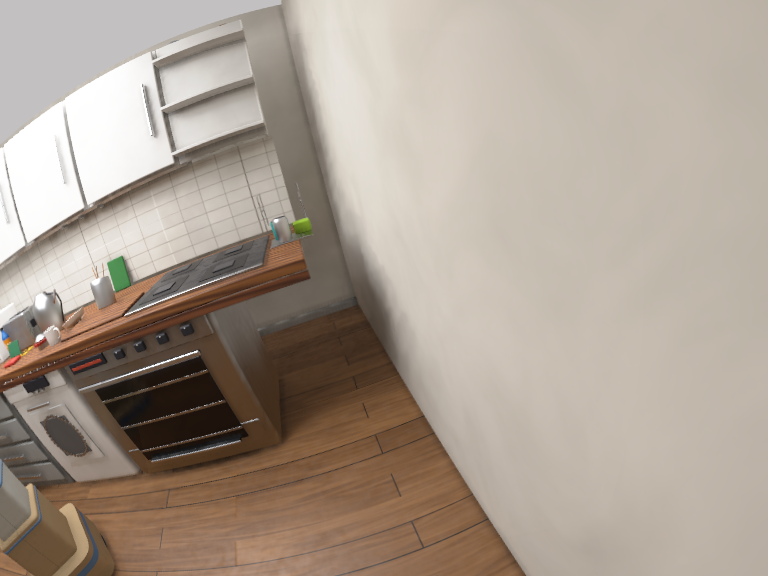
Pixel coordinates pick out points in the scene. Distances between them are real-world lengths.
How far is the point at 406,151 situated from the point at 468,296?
0.357 m

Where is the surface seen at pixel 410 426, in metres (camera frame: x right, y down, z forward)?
(0.130, 0.677, 1.518)

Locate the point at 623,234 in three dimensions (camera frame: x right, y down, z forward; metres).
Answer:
(0.229, -0.051, 0.256)

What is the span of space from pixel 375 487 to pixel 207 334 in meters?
0.958

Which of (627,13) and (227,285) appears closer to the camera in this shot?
(627,13)

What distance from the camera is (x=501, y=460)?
730 millimetres

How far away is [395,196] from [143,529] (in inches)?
76.54

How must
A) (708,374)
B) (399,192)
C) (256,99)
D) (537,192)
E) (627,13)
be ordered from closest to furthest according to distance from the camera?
(627,13)
(708,374)
(537,192)
(399,192)
(256,99)

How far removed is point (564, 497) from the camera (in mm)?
464

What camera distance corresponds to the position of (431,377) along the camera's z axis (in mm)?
1181

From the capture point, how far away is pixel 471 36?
343mm

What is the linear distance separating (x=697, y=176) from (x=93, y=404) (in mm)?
2115

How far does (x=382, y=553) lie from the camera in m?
0.938

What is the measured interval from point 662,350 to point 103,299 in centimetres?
211.0

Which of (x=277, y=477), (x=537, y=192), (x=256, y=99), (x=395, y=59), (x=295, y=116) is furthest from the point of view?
(x=295, y=116)

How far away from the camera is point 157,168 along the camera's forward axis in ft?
4.913

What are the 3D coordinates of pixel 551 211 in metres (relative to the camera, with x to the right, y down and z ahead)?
(0.198, -0.090, 0.350)

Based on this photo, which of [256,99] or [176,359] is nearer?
[176,359]

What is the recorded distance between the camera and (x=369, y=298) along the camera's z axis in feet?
6.889

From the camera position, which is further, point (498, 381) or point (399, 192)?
point (399, 192)

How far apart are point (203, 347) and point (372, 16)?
52.87 inches

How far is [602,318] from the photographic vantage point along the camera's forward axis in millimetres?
316

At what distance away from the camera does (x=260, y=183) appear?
1886 mm
